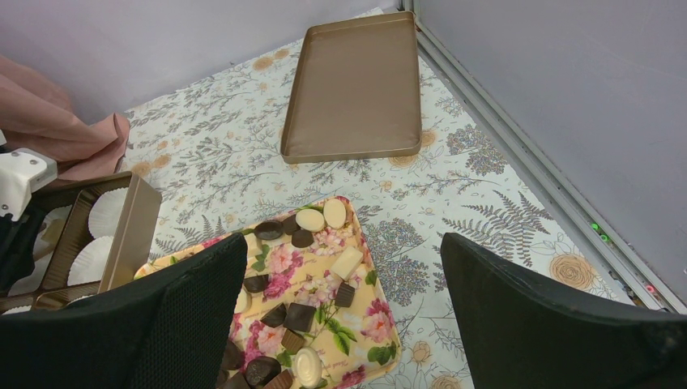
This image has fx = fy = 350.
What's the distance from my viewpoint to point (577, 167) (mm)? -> 430
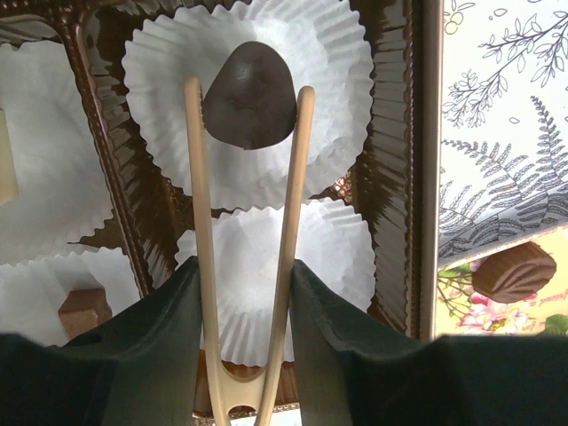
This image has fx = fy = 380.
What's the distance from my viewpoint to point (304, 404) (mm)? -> 103
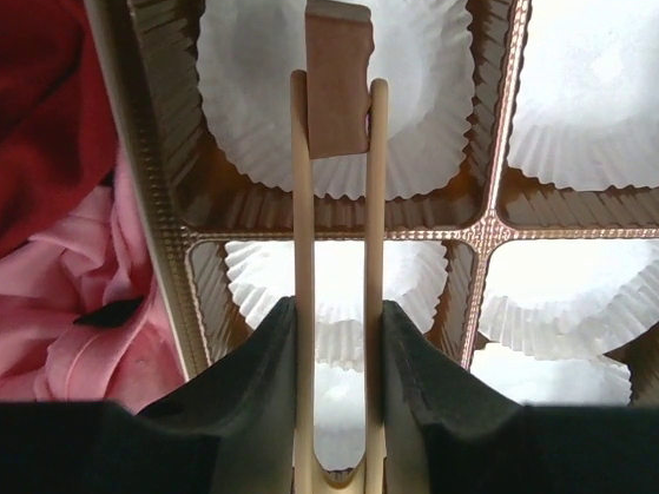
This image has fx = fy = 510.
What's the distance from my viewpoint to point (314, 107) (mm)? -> 122
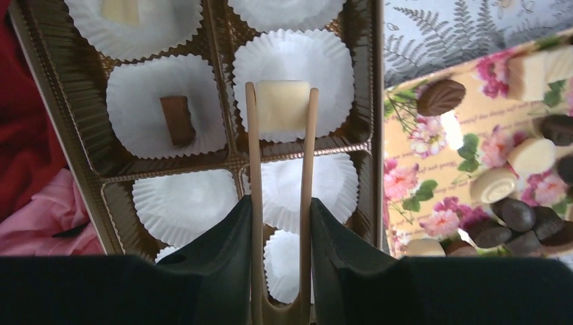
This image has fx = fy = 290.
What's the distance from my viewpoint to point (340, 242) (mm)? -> 87
